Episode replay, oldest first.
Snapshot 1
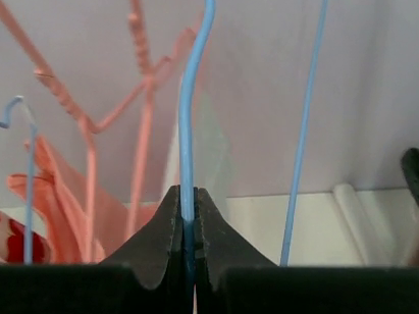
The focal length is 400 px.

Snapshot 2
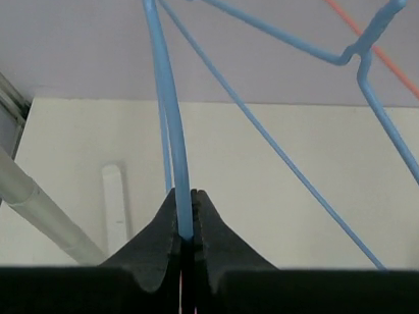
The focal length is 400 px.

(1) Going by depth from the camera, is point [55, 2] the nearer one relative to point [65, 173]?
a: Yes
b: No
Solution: a
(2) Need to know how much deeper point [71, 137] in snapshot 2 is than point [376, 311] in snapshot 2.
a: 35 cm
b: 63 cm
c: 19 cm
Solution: b
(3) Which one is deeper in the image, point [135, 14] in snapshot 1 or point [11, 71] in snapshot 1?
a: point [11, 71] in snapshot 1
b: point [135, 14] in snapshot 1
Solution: a
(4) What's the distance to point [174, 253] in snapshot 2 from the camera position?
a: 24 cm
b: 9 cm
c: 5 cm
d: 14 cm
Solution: b
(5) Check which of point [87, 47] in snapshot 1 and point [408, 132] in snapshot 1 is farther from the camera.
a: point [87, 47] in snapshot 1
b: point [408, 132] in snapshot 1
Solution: b
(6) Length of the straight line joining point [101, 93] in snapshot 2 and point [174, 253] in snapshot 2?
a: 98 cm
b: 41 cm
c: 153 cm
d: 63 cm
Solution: d
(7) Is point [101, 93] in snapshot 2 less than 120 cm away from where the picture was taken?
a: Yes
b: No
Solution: a
